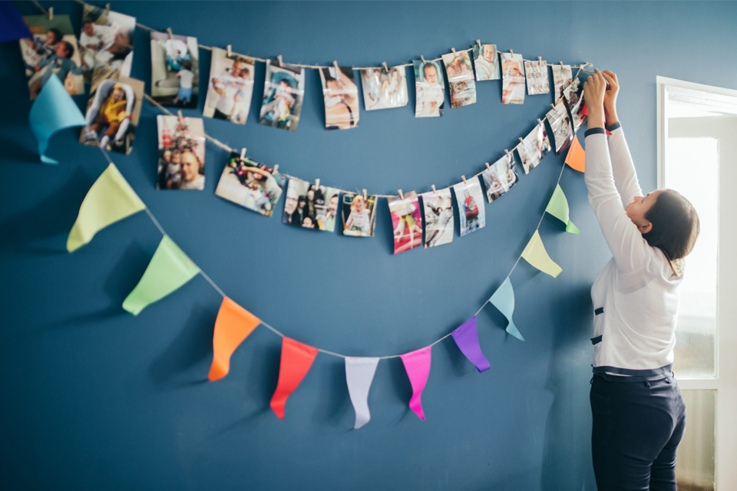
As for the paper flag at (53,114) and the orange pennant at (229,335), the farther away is the orange pennant.
